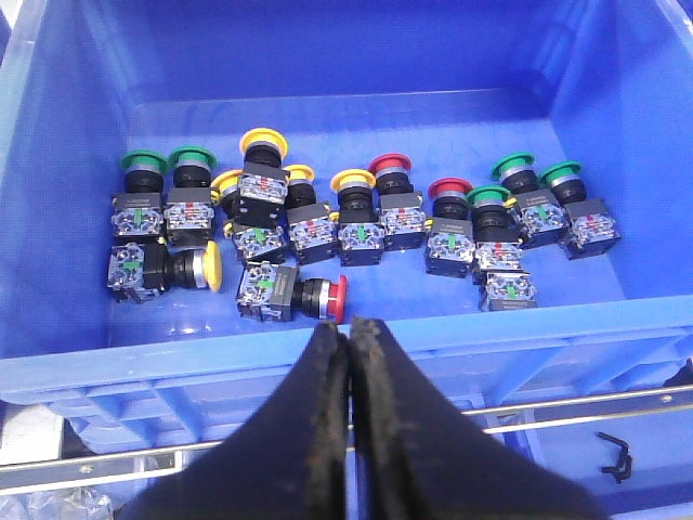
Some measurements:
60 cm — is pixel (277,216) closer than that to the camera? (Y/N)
Y.

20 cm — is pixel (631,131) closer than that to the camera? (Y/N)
N.

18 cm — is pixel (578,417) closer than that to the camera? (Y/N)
N.

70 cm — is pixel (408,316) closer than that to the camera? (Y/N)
Y.

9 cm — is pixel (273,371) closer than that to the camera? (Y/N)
N.

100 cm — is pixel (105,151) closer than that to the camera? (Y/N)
Y.

